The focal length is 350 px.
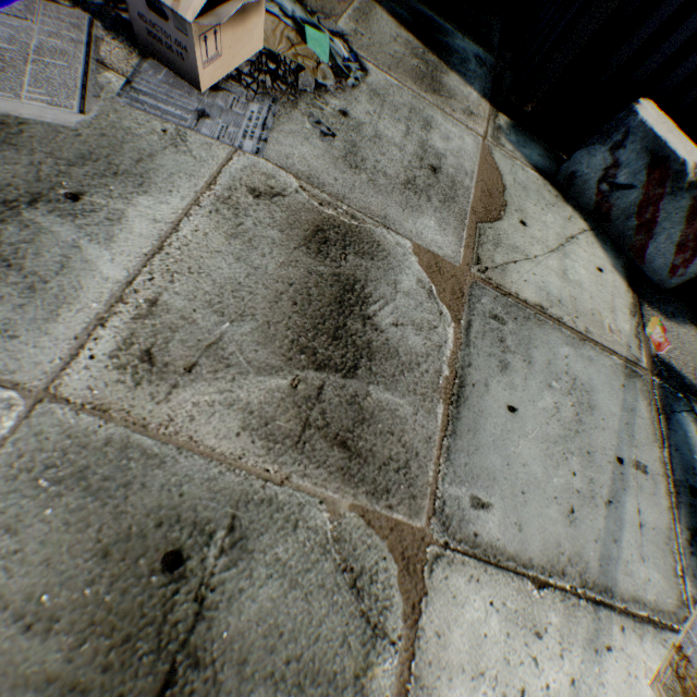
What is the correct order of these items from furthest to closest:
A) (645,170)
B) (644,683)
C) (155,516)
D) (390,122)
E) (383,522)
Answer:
(645,170) > (390,122) > (644,683) > (383,522) > (155,516)

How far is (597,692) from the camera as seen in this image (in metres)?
1.89

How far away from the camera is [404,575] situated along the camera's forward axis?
1.75 metres

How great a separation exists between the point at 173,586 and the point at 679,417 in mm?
4091

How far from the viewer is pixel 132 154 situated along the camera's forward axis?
82.9 inches

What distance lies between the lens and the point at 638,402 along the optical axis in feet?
9.88

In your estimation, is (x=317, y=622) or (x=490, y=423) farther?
(x=490, y=423)

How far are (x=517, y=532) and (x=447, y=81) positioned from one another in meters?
4.60

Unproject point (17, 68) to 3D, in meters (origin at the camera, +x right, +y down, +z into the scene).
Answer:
(-1.94, -1.65, 2.04)

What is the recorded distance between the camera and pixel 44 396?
149cm

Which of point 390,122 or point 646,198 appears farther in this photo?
point 646,198

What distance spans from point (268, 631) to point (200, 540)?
469 millimetres

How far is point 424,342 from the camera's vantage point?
2.38m

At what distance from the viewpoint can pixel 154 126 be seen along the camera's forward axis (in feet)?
7.36

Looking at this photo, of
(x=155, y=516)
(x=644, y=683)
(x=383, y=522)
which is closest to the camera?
(x=155, y=516)

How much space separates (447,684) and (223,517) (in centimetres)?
131

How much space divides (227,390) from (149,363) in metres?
0.38

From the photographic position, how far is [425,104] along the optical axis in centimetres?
362

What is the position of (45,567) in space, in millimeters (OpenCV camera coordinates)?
(-1124, 814, 1292)

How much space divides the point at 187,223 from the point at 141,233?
0.85 feet

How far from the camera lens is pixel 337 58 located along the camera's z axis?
11.0 feet

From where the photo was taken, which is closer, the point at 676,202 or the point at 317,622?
the point at 317,622

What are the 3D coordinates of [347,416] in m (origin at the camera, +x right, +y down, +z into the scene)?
(0.00, 0.38, 1.97)
